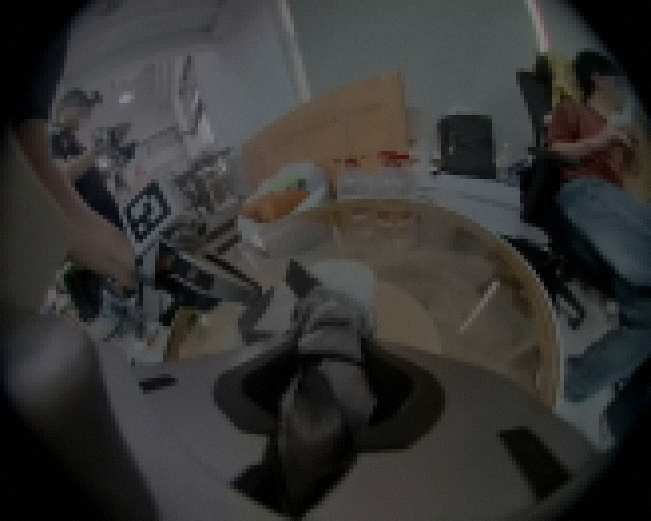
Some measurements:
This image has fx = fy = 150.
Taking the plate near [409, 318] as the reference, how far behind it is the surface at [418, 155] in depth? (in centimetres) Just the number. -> 50.2
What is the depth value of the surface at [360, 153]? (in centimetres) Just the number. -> 101.9
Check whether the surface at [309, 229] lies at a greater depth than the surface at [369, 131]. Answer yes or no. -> No
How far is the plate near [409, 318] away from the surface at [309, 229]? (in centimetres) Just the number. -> 40.0
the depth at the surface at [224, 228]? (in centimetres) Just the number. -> 173.1
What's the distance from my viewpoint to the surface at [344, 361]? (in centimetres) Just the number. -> 7.8
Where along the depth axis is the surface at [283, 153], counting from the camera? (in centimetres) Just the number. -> 147.1
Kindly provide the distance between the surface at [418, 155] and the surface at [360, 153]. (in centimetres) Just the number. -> 43.3
